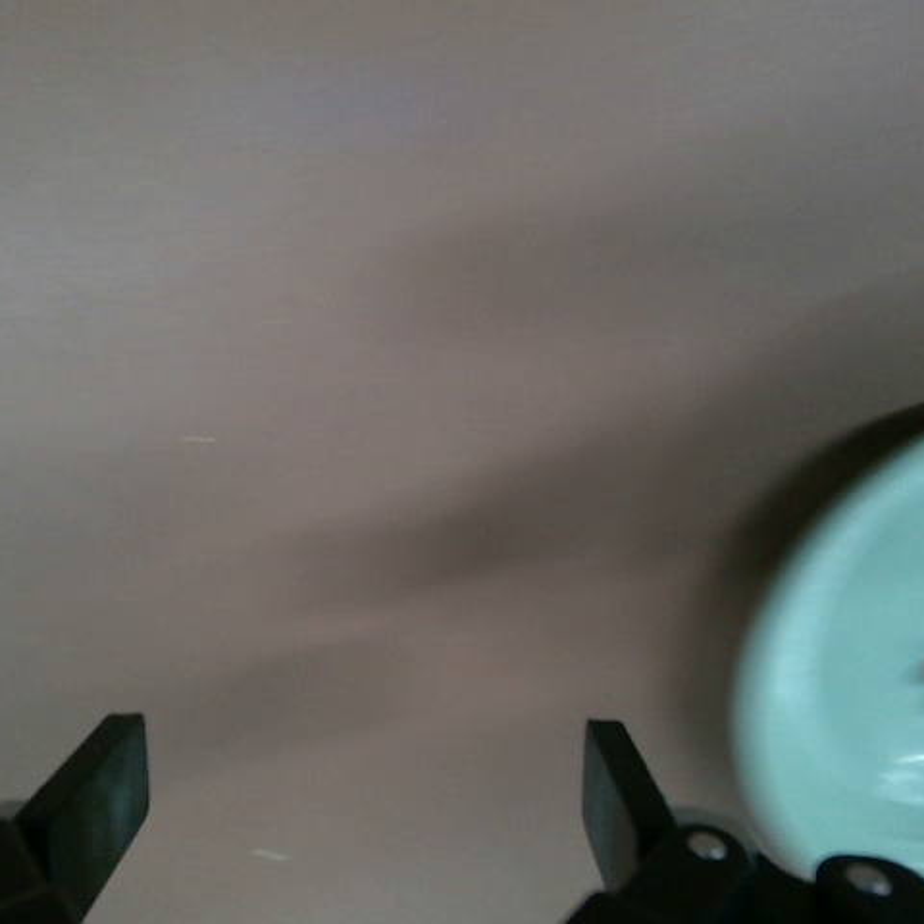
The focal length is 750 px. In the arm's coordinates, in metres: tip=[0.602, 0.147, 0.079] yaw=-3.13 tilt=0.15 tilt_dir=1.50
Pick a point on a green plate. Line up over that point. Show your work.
Green plate: at (849, 657)
Where the gripper would land: (387, 579)
Gap right in the image ≈ 0.153 m
Gap up in the image ≈ -0.028 m
Image right, in the arm's axes = (cos(yaw), sin(yaw)) = (cos(-3.13), sin(-3.13)) = (-1.000, -0.012)
Image up, in the arm's axes = (-sin(yaw), cos(yaw)) = (0.012, -1.000)
Move = gap right × image right + gap up × image up = 0.153 × (-1.000, -0.012) + (-0.028) × (0.012, -1.000) = (-0.153, 0.026) m
Goal = tip + move = (0.602, 0.147) + (-0.153, 0.026) = (0.449, 0.173) m
Length of the move = √((-0.153)² + 0.026²) = 0.155 m
Lined up before moving (within 0.02 m)? 0.155 ≥ 0.02, so no
